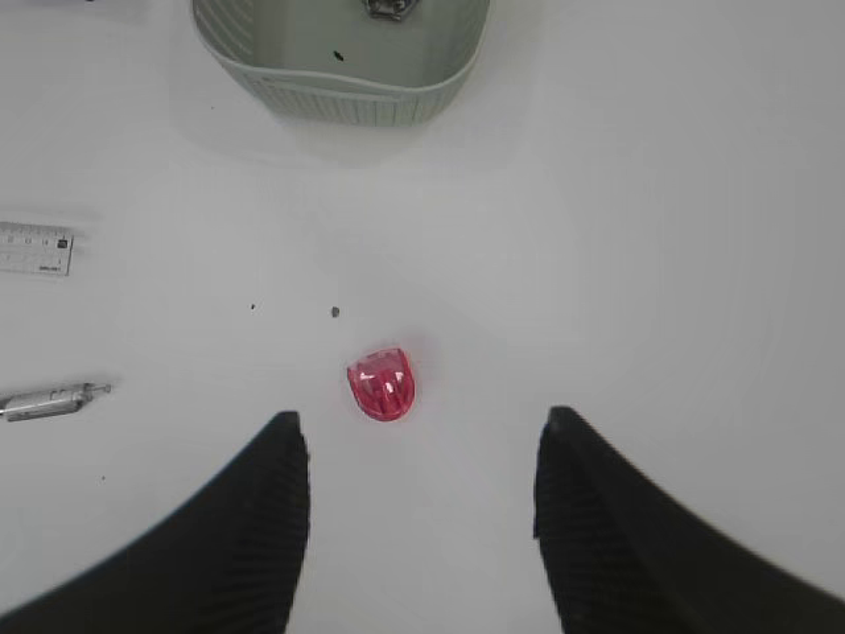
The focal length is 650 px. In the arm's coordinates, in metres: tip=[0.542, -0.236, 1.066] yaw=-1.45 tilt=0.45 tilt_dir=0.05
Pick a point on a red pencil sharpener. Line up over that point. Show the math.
Red pencil sharpener: at (384, 386)
Going straight down, the gripper lands at: (395, 342)
Offset right in the picture: about -0.006 m
Offset up in the picture: about -0.024 m
Picture right, in the arm's axes = (cos(yaw), sin(yaw)) = (cos(-1.45), sin(-1.45)) = (0.121, -0.993)
Picture up, in the arm's axes = (-sin(yaw), cos(yaw)) = (0.993, 0.121)
Move = offset right * picture right + offset up * picture up = -0.006 * (0.121, -0.993) + (-0.024) * (0.993, 0.121) = (-0.025, 0.003) m
Target = tip + move = (0.542, -0.236) + (-0.025, 0.003) = (0.517, -0.233) m
Distance to move = sqrt((-0.025)^2 + 0.003^2) = 0.025 m
Lined up before the move (within 0.02 m)? 0.025 >= 0.02, so no
